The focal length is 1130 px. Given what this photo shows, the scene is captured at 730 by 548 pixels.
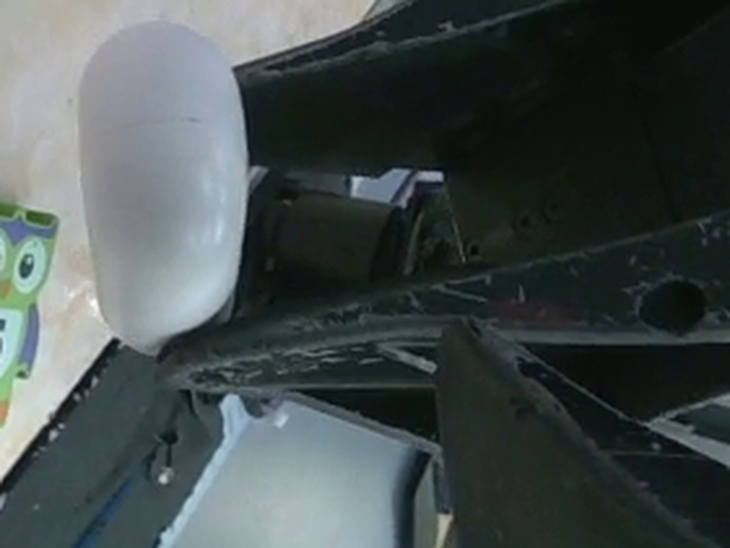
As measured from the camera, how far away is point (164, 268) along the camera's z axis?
0.16 meters

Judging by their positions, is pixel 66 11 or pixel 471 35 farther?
pixel 66 11

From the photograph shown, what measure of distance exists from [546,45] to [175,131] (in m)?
0.08

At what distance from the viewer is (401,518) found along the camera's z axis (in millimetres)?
973

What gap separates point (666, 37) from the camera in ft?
0.68

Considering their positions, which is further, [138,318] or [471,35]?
[471,35]

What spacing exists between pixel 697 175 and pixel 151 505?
34.9 centimetres

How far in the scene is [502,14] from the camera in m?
0.19

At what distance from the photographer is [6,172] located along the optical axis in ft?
1.15

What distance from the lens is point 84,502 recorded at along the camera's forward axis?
0.44 m

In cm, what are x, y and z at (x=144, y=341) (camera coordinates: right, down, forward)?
(-3.6, 1.1, 17.7)

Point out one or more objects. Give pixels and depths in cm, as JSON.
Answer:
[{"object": "case", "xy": [159, 185], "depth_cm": 15.7}]

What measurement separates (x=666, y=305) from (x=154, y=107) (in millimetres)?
80

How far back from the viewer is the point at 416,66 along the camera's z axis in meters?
0.20

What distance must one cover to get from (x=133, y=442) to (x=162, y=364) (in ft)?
0.98

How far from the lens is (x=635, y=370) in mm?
195

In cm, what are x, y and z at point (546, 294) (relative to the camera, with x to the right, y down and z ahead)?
(2.6, 0.3, 17.5)
